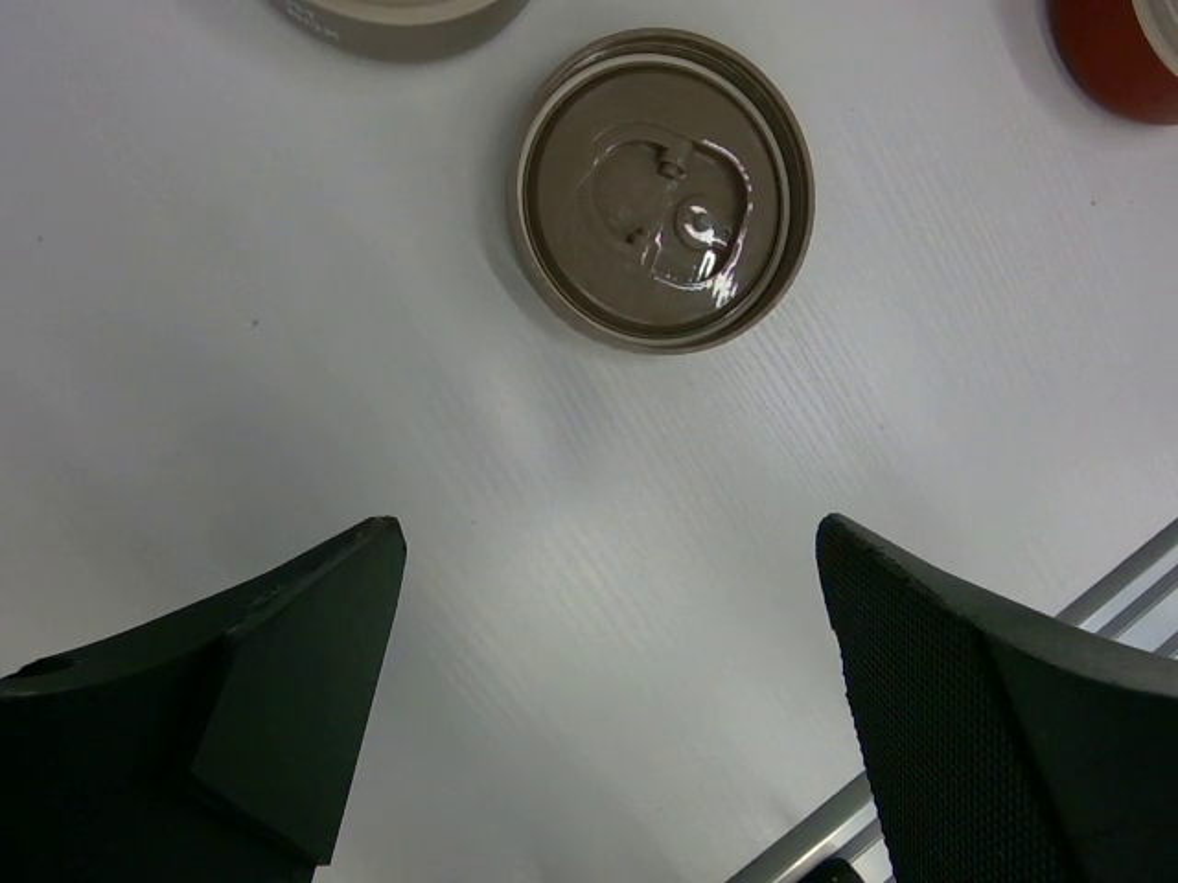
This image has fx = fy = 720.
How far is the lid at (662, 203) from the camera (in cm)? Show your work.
Physical size: about 11.5 cm
Edge pixels: (627, 345), (703, 40)
Size in the image = sqrt((703 - 627)^2 + (345 - 40)^2) = 314 px
Distance = focal length * physical size / size in the image = 720 * 11.5 / 314 = 26.4 cm
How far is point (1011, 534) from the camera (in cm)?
32.6
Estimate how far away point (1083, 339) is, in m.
0.325
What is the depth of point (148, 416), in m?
0.244
